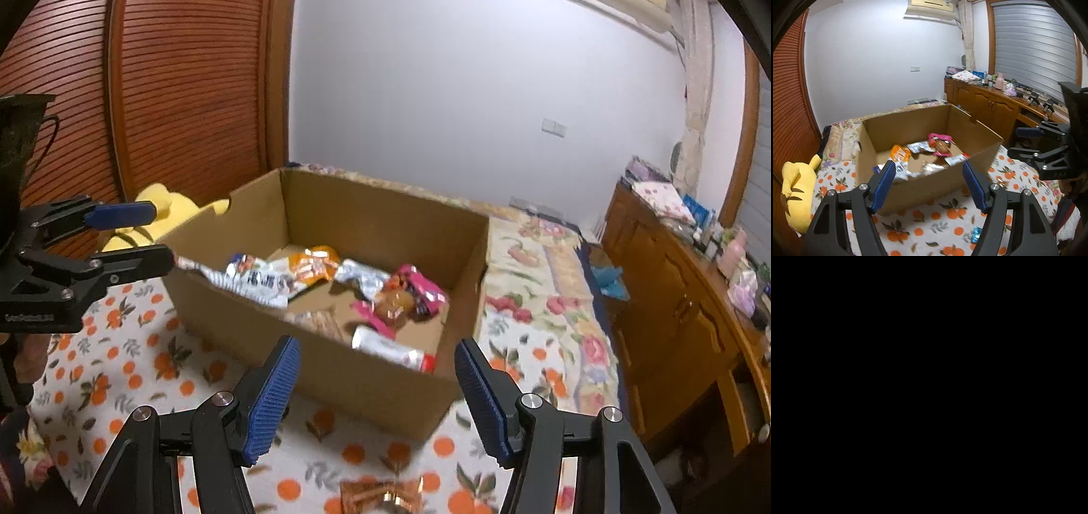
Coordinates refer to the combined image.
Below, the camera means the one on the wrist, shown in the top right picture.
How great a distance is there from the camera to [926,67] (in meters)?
1.950

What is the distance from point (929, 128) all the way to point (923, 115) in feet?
0.189

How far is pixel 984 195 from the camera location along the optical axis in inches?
2.64

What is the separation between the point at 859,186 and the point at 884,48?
203.4cm

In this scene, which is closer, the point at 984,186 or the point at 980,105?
the point at 984,186

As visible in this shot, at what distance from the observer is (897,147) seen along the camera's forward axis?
0.374 meters

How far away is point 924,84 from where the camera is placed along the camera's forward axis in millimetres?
2122

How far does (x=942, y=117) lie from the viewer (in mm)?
423

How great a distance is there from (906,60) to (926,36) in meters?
0.596

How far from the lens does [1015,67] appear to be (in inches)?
47.96

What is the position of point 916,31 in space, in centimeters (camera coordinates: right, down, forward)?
(-21.8, -165.3, 150.9)

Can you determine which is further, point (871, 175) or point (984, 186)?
point (871, 175)

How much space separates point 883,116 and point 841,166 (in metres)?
0.223

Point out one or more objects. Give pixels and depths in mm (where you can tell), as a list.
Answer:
- orange-print blanket (930,222): 197 mm
- open cardboard box (930,185): 191 mm
- wooden cabinet (990,104): 1402 mm
- small blue packet (976,234)
- yellow plush toy (798,189)

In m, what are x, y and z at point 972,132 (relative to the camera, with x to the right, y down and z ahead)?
(0.126, 0.005, 0.334)

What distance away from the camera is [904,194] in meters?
0.175

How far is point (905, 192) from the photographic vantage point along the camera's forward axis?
174 millimetres

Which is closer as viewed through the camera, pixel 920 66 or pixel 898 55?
pixel 898 55
